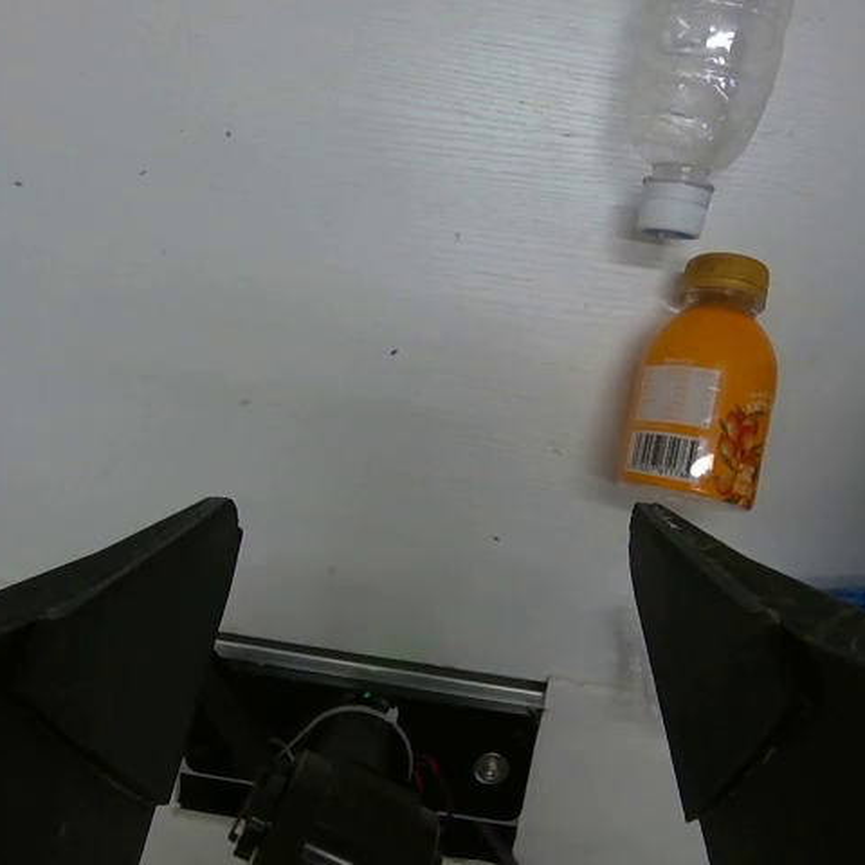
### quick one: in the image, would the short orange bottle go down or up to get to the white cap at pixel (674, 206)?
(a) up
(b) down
a

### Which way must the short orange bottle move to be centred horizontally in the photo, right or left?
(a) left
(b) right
a

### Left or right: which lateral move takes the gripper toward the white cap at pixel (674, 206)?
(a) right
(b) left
a

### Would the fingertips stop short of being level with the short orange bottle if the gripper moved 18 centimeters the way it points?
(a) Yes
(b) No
b

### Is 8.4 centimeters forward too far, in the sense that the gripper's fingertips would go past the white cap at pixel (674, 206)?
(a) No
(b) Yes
a

